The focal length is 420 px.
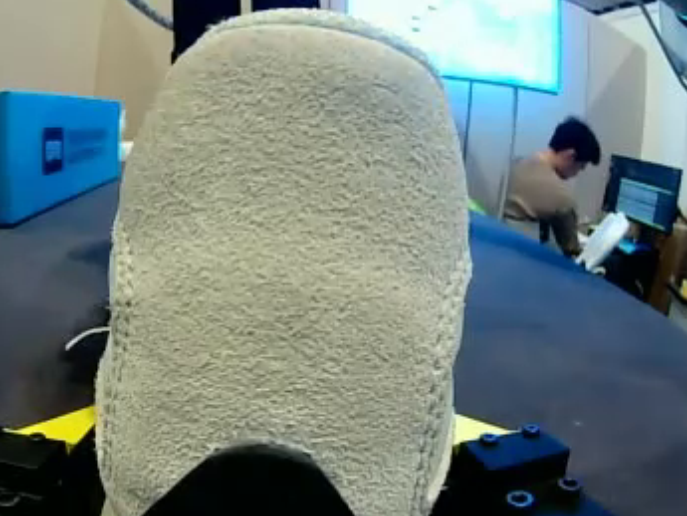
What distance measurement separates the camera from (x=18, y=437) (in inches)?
2.70

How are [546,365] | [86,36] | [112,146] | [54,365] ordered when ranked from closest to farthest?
[54,365], [546,365], [112,146], [86,36]

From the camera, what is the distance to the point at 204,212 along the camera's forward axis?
0.251ft

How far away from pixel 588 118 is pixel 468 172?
2.978ft

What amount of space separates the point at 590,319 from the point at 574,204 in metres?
1.658

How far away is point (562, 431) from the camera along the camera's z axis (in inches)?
6.51

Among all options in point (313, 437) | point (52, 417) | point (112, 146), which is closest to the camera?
point (313, 437)

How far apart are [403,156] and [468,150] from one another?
2296 millimetres

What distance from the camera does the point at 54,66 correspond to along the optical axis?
75.41 inches

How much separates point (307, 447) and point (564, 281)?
0.396m

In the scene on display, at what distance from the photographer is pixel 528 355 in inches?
9.27

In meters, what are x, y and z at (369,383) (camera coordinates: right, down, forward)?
(0.005, 0.023, 0.076)

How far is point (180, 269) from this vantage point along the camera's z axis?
0.075 meters

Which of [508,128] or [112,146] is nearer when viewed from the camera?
[112,146]

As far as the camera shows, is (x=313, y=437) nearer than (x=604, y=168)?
Yes

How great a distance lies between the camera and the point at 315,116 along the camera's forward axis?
7.9 centimetres

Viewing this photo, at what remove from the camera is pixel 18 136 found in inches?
12.52

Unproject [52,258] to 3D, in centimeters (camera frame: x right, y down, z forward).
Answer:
(-22.5, 0.1, 27.2)

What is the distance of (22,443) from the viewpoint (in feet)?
0.218

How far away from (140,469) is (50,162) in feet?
1.549

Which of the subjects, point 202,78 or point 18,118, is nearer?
point 202,78

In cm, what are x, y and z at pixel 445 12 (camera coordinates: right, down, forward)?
(51.7, -110.9, 167.6)

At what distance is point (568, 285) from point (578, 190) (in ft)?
7.661
